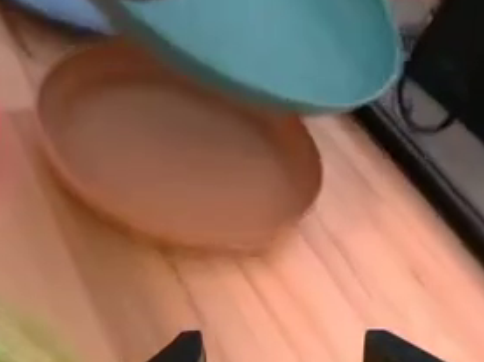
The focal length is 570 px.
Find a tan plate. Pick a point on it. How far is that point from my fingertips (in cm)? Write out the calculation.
Where the fingertips would meet: at (295, 351), depth ≈ 10.9 cm
Tan plate: at (182, 156), depth ≈ 36.9 cm
Ahead = object depth - fingertip depth = 36.9 - 10.9 = 26.0 cm
Right of the fingertips ≈ -4.8 cm
Down from the fingertips ≈ -8.2 cm
Distance = √(ahead² + right² + down²) = √(26.0² + (-4.8)² + (-8.2)²) = 27.7 cm
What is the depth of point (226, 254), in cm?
32.9
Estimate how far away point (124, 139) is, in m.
0.359
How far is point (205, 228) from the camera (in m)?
0.335
